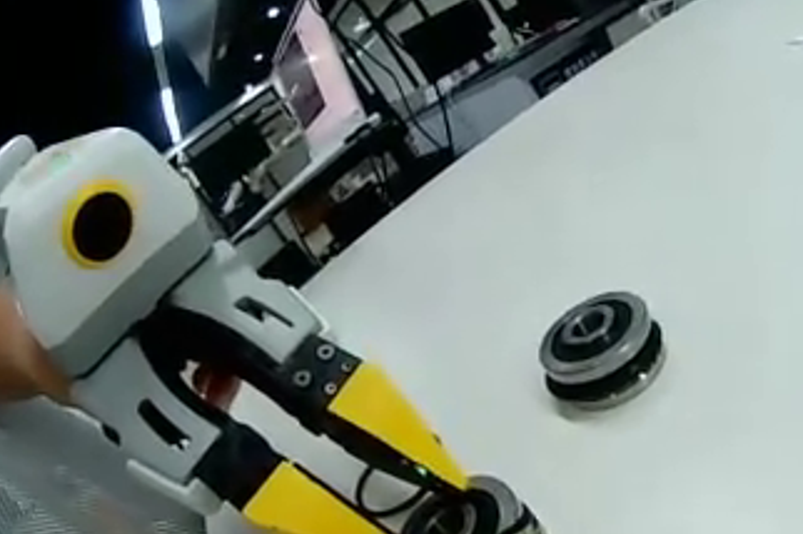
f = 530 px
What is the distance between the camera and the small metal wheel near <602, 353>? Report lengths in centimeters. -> roughly 16.9 centimeters
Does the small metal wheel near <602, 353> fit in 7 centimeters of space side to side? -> yes
